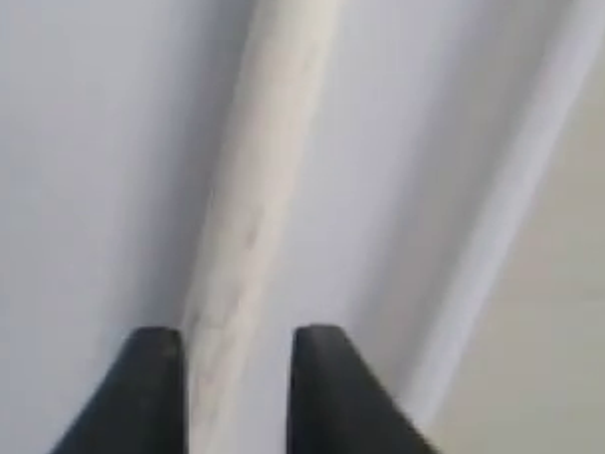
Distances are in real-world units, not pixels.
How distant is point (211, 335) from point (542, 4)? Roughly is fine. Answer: approximately 9 cm
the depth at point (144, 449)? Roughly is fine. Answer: approximately 9 cm
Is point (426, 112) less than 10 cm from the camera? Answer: no
